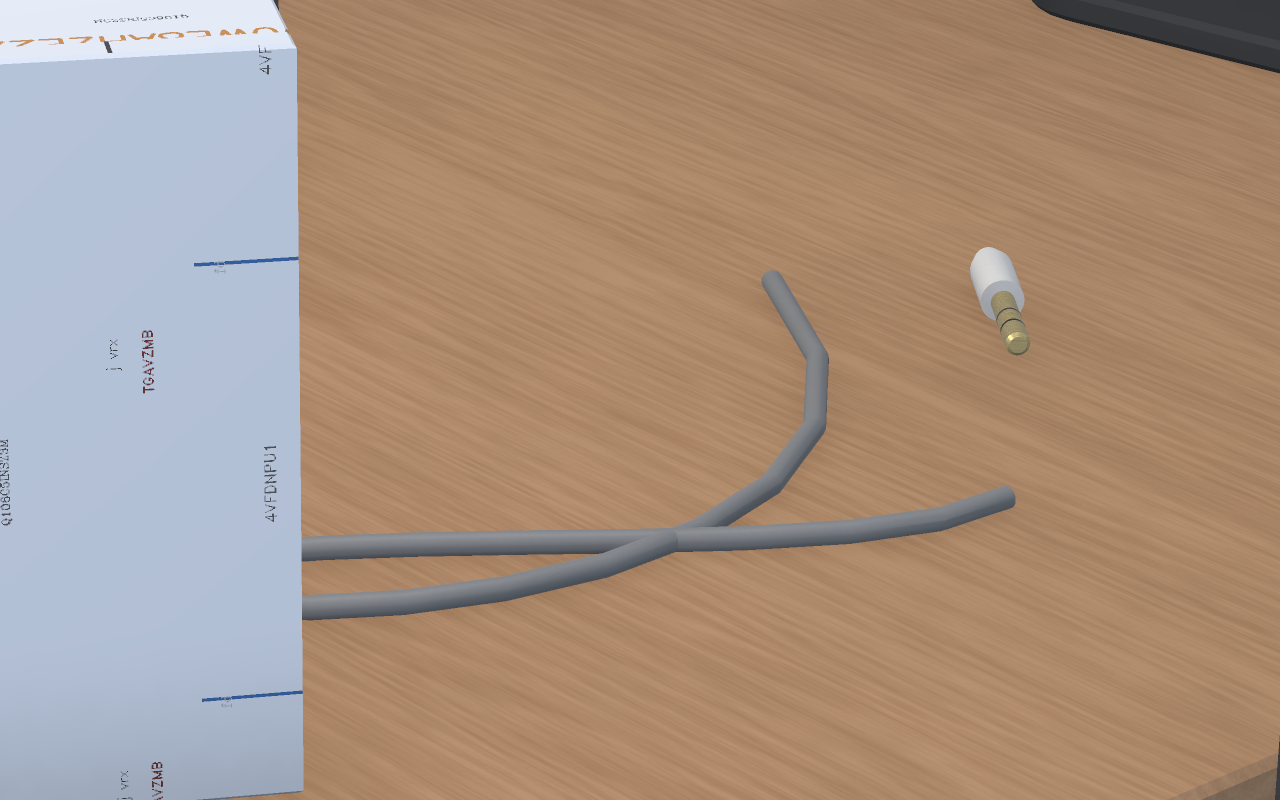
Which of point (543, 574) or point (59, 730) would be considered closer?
point (59, 730)

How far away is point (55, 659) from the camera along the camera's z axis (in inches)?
39.94

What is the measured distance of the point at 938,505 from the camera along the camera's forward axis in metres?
1.180

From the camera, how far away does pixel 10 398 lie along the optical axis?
99.0 centimetres

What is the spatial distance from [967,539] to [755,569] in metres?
0.053

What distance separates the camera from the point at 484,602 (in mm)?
1123

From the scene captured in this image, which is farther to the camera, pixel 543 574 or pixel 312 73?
pixel 312 73

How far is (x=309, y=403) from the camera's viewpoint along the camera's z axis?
123.0cm

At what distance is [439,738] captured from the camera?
1064mm

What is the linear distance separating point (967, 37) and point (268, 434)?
534 mm

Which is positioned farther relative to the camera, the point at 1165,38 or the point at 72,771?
the point at 1165,38

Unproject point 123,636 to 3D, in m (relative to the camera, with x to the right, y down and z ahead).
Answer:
(-0.105, 0.048, 1.016)

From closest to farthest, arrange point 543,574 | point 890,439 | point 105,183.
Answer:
point 105,183 < point 543,574 < point 890,439

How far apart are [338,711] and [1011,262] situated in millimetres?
298

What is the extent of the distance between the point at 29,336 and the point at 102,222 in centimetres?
2.8

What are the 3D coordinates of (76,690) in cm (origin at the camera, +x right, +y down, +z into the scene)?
(-11.5, 5.9, 101.8)

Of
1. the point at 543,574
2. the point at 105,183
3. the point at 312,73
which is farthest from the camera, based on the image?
the point at 312,73

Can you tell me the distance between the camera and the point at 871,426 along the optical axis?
122.3cm

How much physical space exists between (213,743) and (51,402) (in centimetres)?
8.5

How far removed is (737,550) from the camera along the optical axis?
1154 millimetres

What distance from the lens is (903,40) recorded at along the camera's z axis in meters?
1.494

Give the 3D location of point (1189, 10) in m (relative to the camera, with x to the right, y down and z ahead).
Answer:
(0.164, -0.116, 1.493)

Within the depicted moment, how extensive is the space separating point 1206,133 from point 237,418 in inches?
19.35
